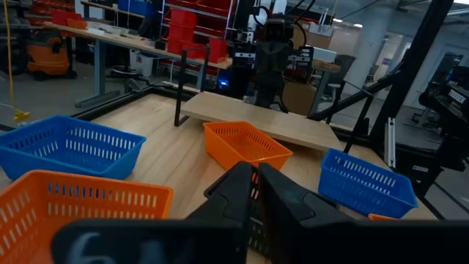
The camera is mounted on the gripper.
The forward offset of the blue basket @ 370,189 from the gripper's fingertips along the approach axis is 24.0 centimeters.
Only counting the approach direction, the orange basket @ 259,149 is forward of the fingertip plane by 37.6 centimeters.
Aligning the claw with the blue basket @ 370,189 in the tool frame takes 21.1 centimeters to the right and 16.4 centimeters down.
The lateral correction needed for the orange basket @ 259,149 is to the right.
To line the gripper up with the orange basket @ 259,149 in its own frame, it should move 3.9 centimeters to the right and 15.1 centimeters down.
